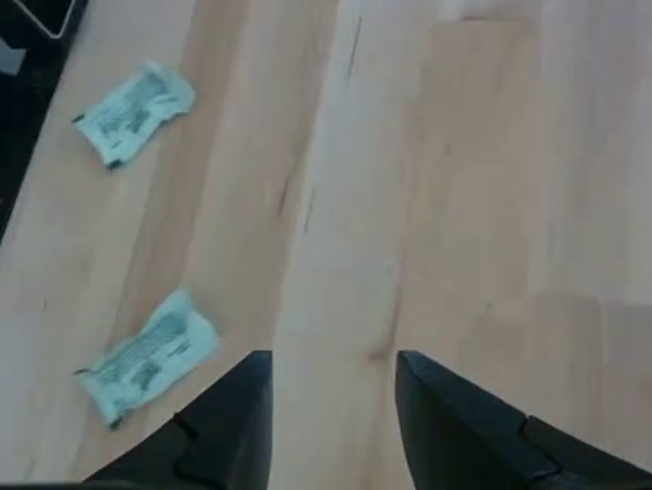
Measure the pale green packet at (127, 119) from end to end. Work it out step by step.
True span ≈ 5.2 cm
Opposite edges: (94, 146), (182, 78)
Span in pixels = √((182 - 94)² + (146 - 78)²) = 111 px
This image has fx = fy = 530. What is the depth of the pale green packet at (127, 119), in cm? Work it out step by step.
Distance = focal length · true span / span in pixels = 530 · 5.2 / 111 = 24.8 cm
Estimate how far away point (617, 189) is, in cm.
19.3
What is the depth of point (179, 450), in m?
0.065
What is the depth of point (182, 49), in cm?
25.9
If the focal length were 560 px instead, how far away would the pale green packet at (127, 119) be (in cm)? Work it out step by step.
Distance = focal length · true span / span in pixels = 560 · 5.2 / 111 = 26.2 cm
